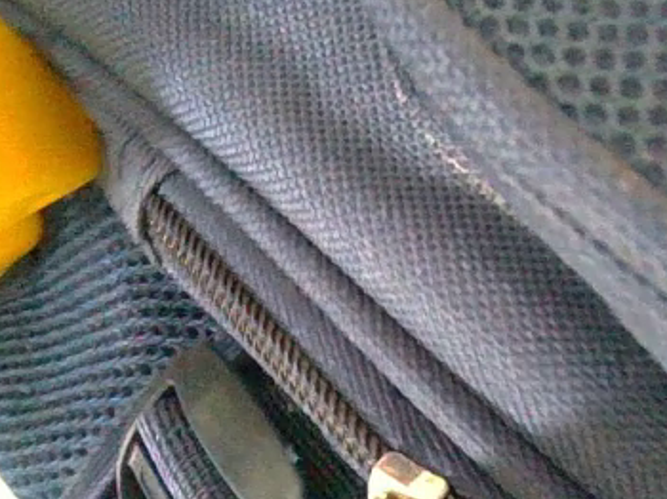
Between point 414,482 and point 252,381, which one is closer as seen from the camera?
point 414,482

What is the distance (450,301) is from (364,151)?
21 millimetres

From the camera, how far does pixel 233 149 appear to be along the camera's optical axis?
9.8 cm

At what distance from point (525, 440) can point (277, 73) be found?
0.176 feet

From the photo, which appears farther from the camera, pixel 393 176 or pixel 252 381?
pixel 252 381

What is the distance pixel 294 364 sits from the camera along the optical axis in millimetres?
94

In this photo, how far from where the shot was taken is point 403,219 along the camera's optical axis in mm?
86

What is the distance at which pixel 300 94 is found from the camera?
0.311 feet

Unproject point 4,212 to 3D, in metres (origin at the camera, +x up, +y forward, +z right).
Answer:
(0.004, 0.095, -0.039)

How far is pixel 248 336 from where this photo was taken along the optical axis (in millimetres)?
98

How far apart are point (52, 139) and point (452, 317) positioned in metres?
0.060

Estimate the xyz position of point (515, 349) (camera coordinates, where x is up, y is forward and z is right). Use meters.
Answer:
(-0.011, 0.079, 0.020)

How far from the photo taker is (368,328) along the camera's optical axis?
0.089 m

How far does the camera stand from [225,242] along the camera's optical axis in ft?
0.335

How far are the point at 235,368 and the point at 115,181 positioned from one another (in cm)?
3.1

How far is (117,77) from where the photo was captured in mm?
110

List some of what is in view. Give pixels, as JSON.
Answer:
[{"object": "black plastic buckle", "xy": [201, 482]}]
